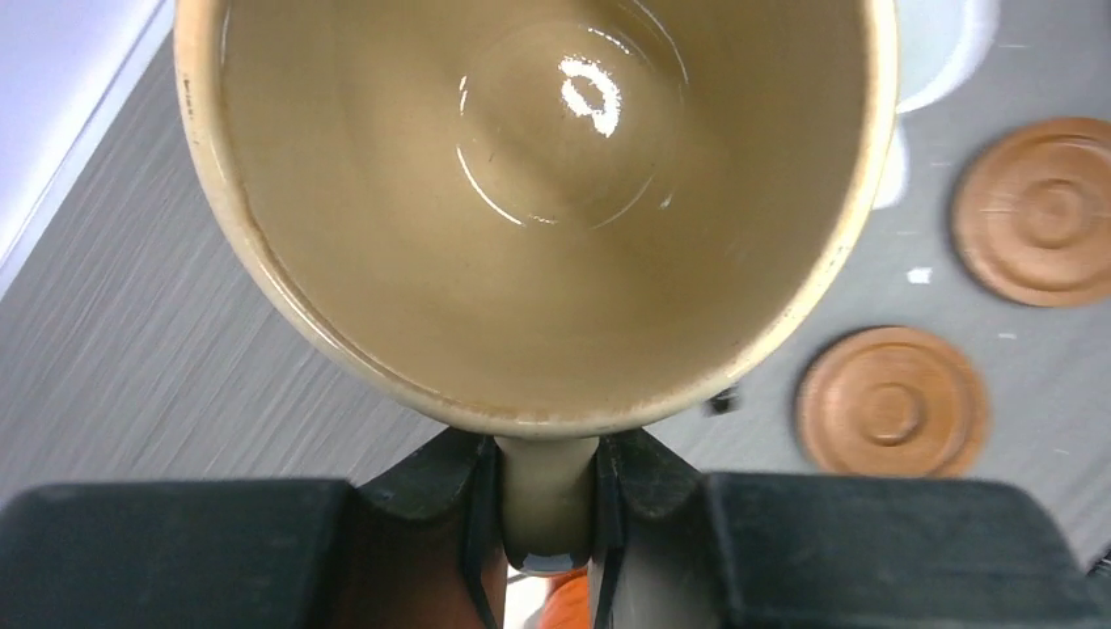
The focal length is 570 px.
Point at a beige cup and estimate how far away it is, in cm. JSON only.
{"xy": [541, 189], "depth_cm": 13.6}
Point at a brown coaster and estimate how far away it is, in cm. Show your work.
Location: (892, 399)
Opposite edges: (797, 402), (987, 402)
Apparent size = 987 - 797 = 190 px
True size ~ 11.3 cm
Distance from the camera = focal length * true size / apparent size = 570 * 11.3 / 190 = 33.9 cm
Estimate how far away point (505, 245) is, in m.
0.13
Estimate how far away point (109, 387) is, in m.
0.43
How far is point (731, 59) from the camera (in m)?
0.10
